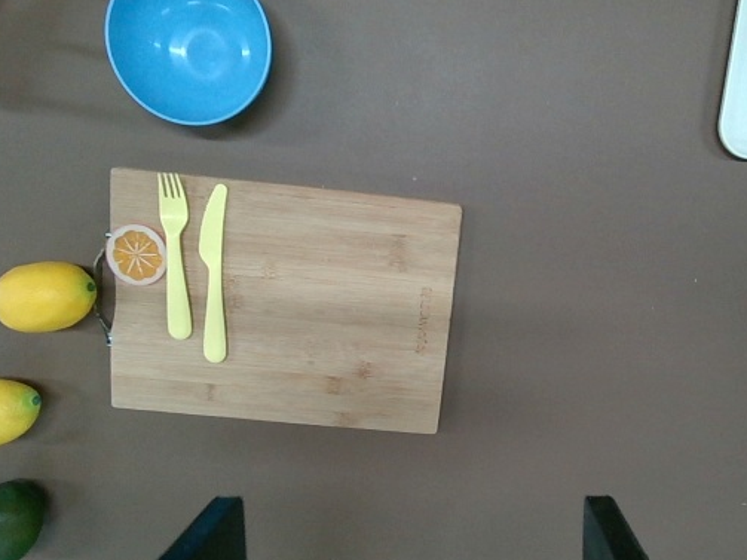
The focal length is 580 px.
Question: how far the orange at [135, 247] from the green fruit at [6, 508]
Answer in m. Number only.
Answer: 0.285

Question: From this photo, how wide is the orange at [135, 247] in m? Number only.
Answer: 0.056

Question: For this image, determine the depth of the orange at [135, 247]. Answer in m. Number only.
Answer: 0.540

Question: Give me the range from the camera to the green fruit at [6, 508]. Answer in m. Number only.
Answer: 0.553

